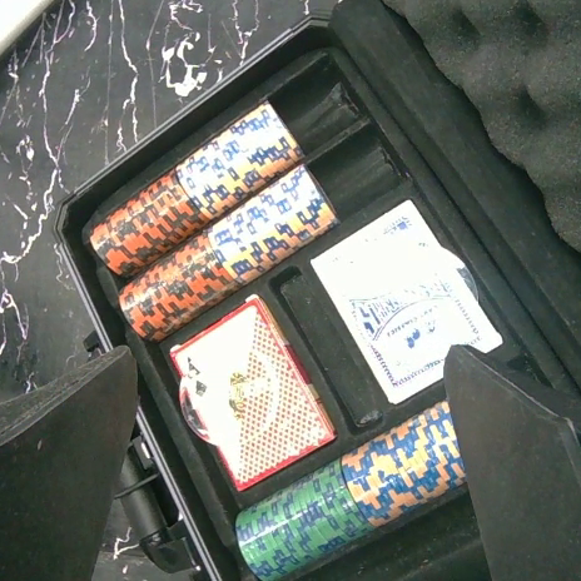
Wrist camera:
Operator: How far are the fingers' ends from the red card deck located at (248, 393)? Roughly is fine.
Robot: 6in.
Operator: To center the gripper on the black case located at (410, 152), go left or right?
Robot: Right.
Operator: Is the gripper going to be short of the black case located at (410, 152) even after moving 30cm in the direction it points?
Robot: No.
